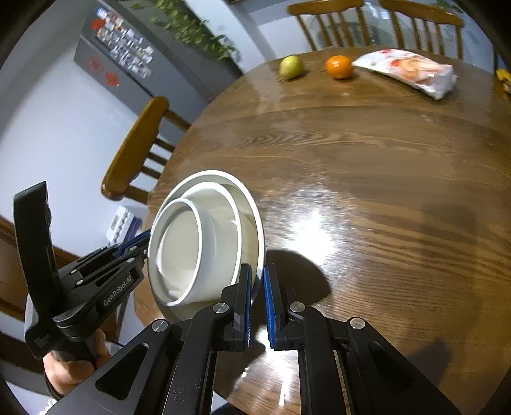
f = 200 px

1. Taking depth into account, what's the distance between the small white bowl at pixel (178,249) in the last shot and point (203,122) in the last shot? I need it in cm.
46.8 centimetres
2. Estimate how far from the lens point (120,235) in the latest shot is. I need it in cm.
135.4 centimetres
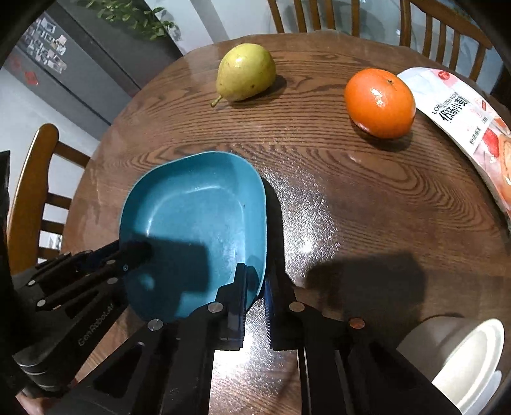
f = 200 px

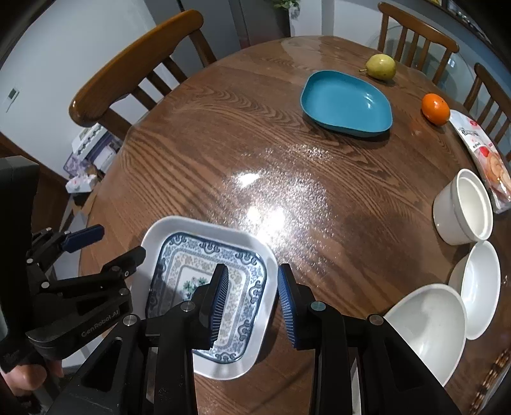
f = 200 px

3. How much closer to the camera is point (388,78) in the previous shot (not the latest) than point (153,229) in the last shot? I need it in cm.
10.1 centimetres
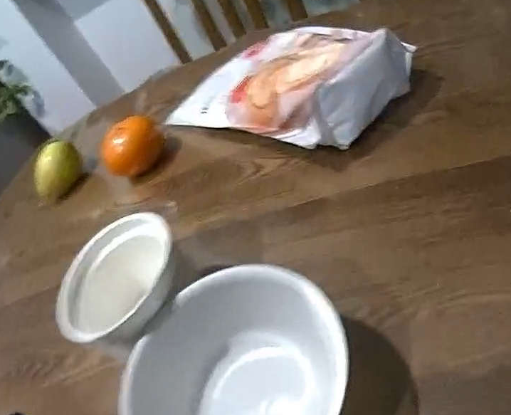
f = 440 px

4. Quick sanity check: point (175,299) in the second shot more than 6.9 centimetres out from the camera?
yep
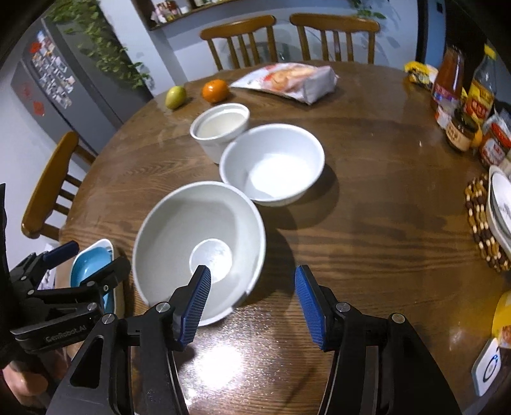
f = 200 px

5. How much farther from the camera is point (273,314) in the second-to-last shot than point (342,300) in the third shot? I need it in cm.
5.1 centimetres
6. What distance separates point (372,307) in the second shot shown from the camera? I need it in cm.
10.6 centimetres
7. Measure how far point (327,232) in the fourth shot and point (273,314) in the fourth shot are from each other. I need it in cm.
7.6 centimetres
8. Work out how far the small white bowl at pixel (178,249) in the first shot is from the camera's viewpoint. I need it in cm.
17.1 centimetres
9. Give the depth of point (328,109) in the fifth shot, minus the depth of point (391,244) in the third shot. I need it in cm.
12.3 centimetres
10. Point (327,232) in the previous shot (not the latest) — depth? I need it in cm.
27.3 centimetres
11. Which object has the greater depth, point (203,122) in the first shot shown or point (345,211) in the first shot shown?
point (203,122) in the first shot shown
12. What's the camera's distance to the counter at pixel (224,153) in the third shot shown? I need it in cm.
24.1 centimetres
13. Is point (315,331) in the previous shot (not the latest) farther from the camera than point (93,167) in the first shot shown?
nope
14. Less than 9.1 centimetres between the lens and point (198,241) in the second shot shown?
nope
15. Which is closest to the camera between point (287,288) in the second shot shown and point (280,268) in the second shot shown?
point (287,288) in the second shot shown
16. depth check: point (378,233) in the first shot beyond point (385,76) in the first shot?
nope
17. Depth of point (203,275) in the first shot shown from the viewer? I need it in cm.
12.0 centimetres
